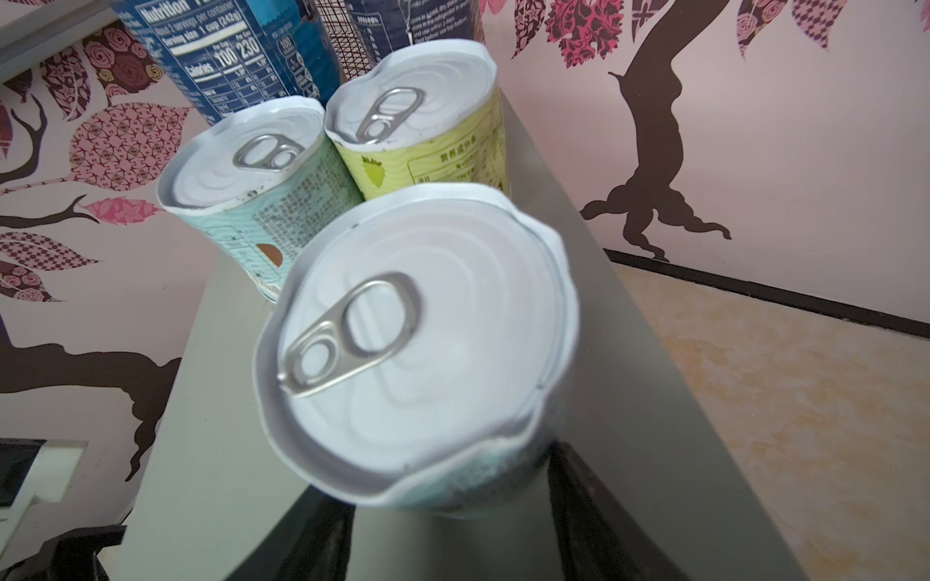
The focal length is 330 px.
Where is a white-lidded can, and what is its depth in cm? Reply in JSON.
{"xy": [259, 182], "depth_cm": 12.5}
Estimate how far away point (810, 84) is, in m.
0.325
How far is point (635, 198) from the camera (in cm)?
50.0
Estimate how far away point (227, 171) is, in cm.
13.6
